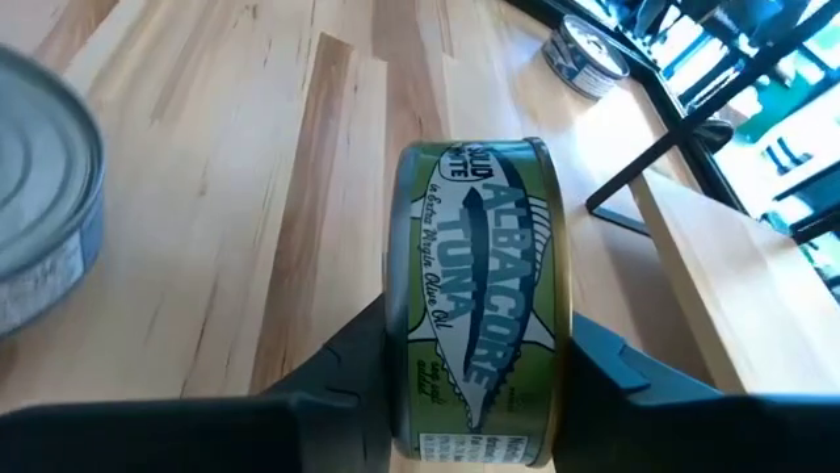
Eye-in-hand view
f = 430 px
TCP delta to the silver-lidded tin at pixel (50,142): Left: 0.111m, then up: 0.040m, then forward: 0.017m.
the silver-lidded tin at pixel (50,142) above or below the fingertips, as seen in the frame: Above.
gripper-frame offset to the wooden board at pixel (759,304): Right: 0.185m, then down: 0.070m, then forward: 0.126m.
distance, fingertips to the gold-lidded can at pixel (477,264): 0.036m.
